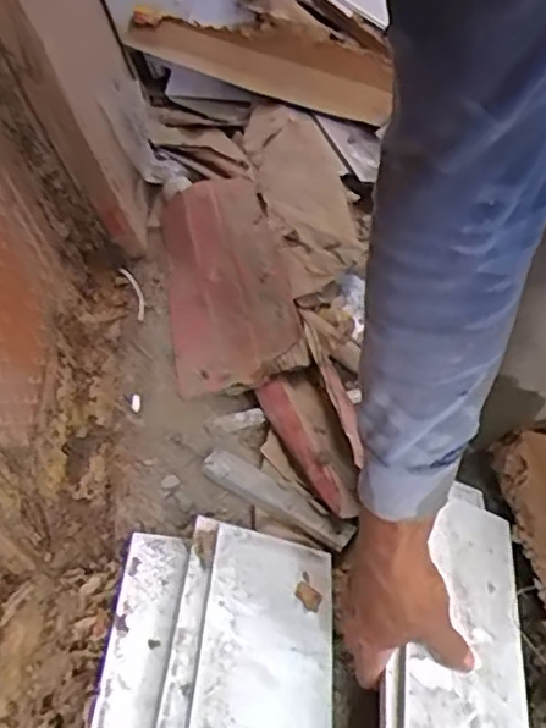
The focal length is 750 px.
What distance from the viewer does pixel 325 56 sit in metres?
1.372

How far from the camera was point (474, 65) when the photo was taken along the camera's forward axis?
0.297 meters

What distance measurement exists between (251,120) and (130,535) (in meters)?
0.848

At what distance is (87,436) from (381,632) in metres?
0.443

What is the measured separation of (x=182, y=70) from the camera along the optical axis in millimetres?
1451

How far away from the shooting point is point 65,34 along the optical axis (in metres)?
1.074

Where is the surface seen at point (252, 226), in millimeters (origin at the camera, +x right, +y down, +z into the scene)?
(-30, -198, 1078)

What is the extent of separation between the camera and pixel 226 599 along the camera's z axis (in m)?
0.657

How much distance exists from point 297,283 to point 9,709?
0.594 meters

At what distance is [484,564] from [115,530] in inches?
13.98

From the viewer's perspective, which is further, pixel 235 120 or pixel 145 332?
pixel 235 120

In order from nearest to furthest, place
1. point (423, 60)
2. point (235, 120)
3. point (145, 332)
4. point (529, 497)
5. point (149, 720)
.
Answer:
point (423, 60)
point (149, 720)
point (529, 497)
point (145, 332)
point (235, 120)

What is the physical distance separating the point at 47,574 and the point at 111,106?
745 millimetres

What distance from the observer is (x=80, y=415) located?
2.894 feet

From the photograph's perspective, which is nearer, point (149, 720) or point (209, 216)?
point (149, 720)

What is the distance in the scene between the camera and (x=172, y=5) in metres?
1.465

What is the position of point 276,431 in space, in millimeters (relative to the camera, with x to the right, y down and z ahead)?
(4, 77, 864)

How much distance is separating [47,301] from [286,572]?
17.65 inches

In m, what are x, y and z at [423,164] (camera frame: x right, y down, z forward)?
(0.070, -0.094, 0.349)

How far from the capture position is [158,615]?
668mm

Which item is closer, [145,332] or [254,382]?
[254,382]

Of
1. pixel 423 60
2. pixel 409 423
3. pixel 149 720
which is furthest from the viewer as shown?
pixel 149 720

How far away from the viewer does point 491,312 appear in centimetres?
41.1
